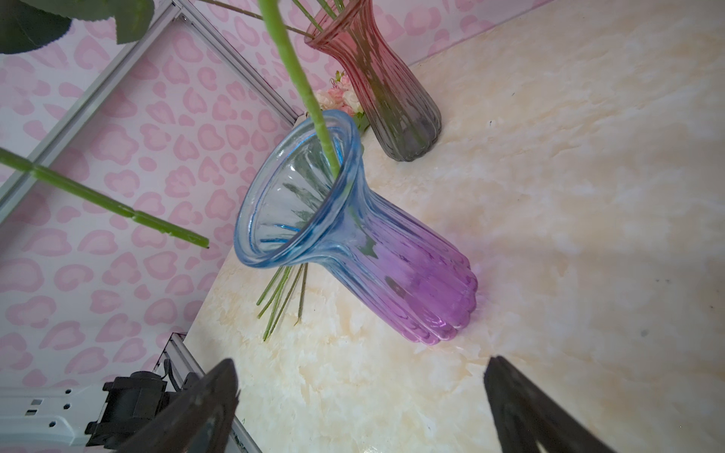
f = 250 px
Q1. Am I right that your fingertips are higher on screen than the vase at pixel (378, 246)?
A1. no

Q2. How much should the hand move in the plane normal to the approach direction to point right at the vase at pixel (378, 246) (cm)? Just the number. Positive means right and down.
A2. [+1.4, +0.0]

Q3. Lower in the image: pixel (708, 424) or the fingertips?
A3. pixel (708, 424)

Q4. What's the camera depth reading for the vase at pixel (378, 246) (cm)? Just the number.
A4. 17.0

